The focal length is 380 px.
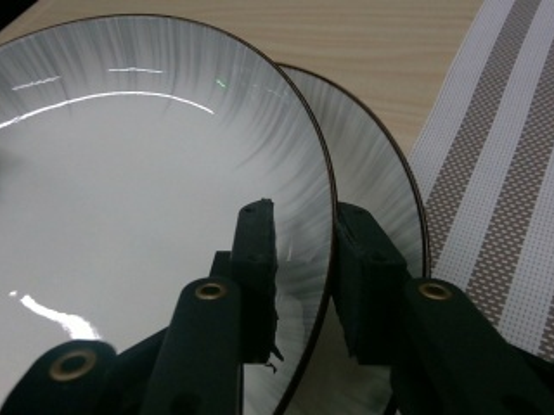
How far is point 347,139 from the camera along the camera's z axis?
0.122 meters

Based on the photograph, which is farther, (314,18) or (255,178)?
(314,18)

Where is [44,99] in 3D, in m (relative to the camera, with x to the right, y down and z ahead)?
(-0.102, -0.048, 0.162)

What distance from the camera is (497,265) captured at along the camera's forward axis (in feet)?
0.416

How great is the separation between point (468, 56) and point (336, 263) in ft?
0.504

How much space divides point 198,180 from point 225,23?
16.3cm

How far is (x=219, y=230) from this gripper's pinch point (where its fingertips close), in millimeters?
34

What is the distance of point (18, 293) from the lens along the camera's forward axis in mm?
141

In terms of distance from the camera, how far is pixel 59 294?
0.466 ft

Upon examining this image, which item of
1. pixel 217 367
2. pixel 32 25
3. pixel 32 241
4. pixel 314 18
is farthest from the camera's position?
pixel 32 25

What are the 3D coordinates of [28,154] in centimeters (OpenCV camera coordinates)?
(-11.1, -2.4, 16.4)

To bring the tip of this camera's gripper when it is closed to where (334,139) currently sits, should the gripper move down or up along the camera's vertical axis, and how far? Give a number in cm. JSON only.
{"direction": "up", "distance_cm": 2.9}

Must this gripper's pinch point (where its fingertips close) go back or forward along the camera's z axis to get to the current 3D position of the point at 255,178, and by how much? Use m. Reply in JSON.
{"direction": "forward", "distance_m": 0.020}

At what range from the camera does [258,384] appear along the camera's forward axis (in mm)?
93

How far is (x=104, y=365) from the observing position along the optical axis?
0.054 m

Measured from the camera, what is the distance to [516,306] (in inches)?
4.66

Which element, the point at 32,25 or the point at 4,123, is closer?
the point at 4,123

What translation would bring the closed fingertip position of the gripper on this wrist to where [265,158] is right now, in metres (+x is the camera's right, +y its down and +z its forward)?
(-0.010, -0.023, 0.016)

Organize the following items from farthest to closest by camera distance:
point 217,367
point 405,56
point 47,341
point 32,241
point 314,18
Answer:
point 314,18 > point 405,56 > point 32,241 > point 47,341 > point 217,367

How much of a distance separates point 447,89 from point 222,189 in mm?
116

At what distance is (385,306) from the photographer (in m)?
0.073

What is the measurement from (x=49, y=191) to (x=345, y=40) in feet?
0.569

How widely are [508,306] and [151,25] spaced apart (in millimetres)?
166

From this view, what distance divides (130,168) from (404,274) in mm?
131

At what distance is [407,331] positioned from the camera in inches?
2.61

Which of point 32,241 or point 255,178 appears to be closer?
point 255,178

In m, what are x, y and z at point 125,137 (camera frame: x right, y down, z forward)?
(-0.068, -0.031, 0.167)
